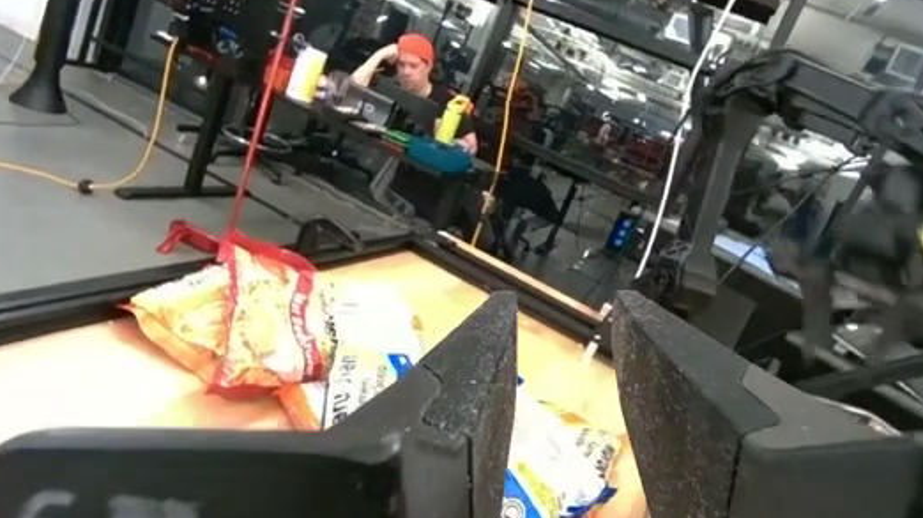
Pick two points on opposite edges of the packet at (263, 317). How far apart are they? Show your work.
Physical span: about 7.9 cm
Endpoints: (226, 315), (330, 322)
Span in the image = sqrt((330 - 226)^2 + (322 - 315)^2) = 104 px
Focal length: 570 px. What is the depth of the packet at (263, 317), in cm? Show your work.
Distance from the camera = focal length * physical span / span in the image = 570 * 7.9 / 104 = 43.3 cm
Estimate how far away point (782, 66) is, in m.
0.714
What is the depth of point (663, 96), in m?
3.519
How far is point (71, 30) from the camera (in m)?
3.157
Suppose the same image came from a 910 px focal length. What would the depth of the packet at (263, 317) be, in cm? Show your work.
Distance from the camera = focal length * physical span / span in the image = 910 * 7.9 / 104 = 69.1 cm
